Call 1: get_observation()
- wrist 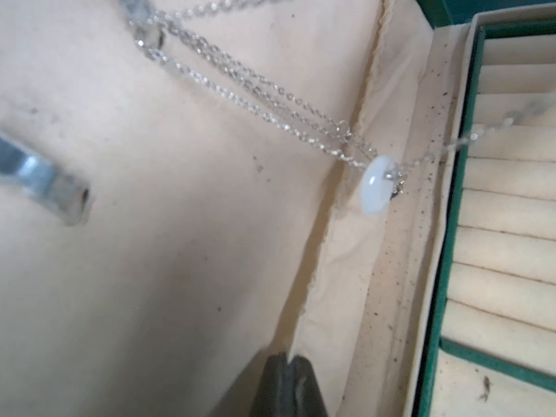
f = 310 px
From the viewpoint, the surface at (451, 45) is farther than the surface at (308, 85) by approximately 4 in.
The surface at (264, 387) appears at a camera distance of 3 in.
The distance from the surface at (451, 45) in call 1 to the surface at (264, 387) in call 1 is 9 in.
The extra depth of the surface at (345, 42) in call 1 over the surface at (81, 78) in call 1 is 2 in.
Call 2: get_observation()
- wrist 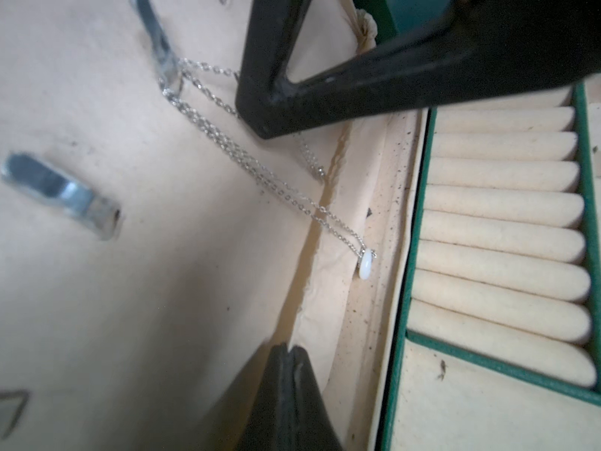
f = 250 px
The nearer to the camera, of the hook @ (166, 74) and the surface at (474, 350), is the hook @ (166, 74).
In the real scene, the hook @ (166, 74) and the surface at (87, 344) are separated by 3 in, point to point.
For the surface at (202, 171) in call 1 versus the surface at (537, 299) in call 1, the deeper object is the surface at (537, 299) in call 1.
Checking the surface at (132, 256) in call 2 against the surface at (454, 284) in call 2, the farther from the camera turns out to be the surface at (454, 284) in call 2.
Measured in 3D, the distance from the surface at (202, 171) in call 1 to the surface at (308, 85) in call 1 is 2 in.
